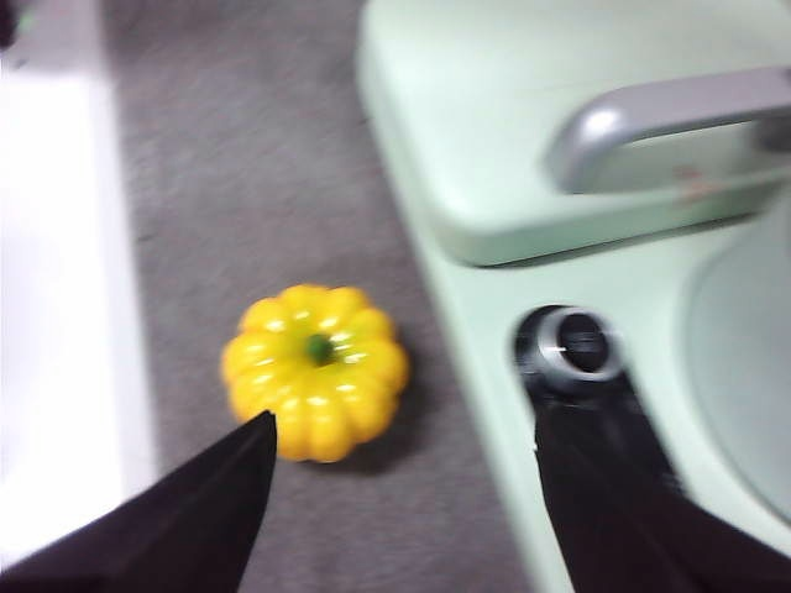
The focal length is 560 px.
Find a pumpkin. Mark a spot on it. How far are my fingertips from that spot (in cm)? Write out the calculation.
Where the fingertips would meet: pixel (409, 428), depth ≈ 12.3 cm
Pumpkin: pixel (315, 370), depth ≈ 23.9 cm
Forward = object depth − fingertip depth = 23.9 − 12.3 = 11.6 cm
Right of the fingertips ≈ -3.9 cm
Down from the fingertips ≈ 0.3 cm
Straight-line distance = √(forward² + right² + down²) = √(11.6² + (-3.9)² + 0.3²) = 12.2 cm
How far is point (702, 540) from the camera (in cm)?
7.2
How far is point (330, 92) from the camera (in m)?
0.376
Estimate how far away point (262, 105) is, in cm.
36.5
